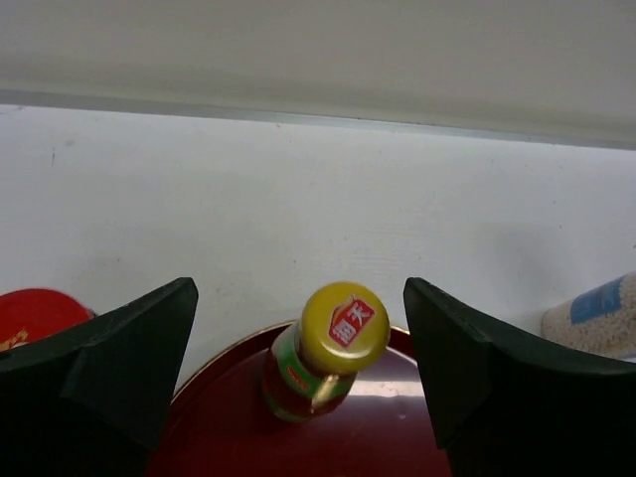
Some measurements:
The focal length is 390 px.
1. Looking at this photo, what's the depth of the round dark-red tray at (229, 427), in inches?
11.3 inches
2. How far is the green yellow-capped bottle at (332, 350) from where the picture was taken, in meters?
0.134 meters
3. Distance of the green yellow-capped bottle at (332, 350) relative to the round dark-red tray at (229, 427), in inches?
7.7 inches
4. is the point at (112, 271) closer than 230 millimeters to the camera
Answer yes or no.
no
